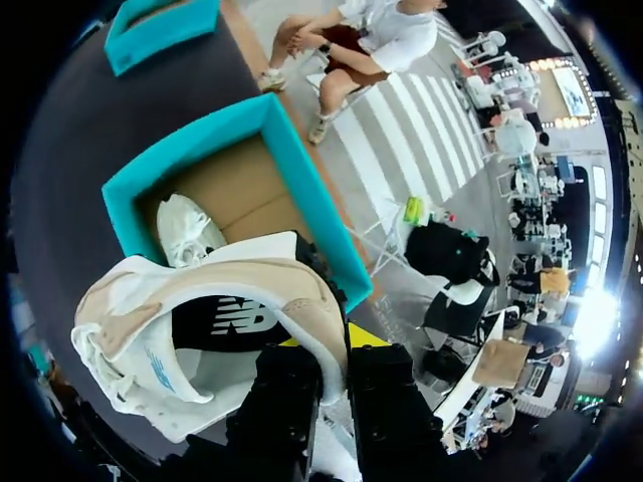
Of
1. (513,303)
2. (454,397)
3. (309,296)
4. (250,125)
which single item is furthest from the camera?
(513,303)

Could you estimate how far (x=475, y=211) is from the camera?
2.299 m

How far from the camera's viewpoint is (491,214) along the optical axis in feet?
8.627

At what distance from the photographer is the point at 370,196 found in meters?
1.459

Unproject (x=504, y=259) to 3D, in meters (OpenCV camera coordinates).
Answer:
(3.243, 0.240, 3.101)

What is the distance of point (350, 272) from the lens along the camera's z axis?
1.274ft

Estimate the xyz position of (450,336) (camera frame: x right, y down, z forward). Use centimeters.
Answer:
(136.7, 106.9, 208.7)

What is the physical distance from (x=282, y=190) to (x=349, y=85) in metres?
0.720

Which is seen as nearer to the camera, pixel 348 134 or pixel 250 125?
pixel 250 125

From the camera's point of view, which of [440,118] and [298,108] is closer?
[298,108]

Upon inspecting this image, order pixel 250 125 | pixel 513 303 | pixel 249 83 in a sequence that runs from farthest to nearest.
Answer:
pixel 513 303 → pixel 249 83 → pixel 250 125

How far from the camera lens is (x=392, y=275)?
63.30 inches

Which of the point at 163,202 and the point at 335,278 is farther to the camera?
the point at 335,278

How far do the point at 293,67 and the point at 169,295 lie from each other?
1.648 meters

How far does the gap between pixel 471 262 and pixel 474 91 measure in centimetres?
341.9

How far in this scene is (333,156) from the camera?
4.281 ft

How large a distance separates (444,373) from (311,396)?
2.350m

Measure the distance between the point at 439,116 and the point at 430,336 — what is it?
228.6 cm

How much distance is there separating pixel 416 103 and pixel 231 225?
7.265 ft

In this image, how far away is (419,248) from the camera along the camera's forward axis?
0.999 meters

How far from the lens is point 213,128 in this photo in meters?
0.247

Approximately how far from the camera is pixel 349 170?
1.367 meters

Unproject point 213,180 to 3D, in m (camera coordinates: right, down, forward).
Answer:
(-0.232, -0.127, 0.340)
